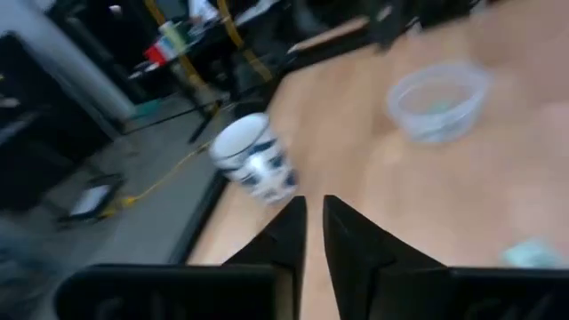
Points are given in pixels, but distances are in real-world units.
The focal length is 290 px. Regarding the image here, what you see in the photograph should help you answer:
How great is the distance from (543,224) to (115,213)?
3.19 m

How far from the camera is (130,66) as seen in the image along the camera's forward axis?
3.92m

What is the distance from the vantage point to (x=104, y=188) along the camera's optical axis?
10.092 feet

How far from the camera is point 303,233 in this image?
0.254 ft

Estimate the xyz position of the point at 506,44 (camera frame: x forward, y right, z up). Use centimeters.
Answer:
(41.1, 31.7, 17.1)

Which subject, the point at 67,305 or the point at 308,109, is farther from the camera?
the point at 308,109

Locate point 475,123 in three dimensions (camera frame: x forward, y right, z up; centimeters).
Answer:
(33.9, 22.4, 4.7)

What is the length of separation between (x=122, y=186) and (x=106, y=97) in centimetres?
169.9

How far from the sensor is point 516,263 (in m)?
0.22

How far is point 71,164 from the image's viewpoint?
140.96 inches

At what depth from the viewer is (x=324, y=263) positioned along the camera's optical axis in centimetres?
30.4

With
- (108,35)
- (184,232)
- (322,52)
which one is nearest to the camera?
(184,232)

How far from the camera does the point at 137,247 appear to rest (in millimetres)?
2167

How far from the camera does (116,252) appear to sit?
2270 millimetres

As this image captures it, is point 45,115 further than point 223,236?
Yes

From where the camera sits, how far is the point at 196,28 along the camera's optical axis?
242.7 cm

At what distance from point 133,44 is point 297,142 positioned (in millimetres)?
4091

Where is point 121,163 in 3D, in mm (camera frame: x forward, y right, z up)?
(3720, -2158, -2)

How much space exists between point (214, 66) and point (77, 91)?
2.26 metres

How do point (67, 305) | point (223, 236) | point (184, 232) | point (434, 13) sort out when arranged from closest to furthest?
point (67, 305) → point (223, 236) → point (184, 232) → point (434, 13)

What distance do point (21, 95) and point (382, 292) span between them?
440.1 cm

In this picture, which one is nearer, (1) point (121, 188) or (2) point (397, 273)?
(2) point (397, 273)

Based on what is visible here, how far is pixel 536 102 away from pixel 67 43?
4905 millimetres
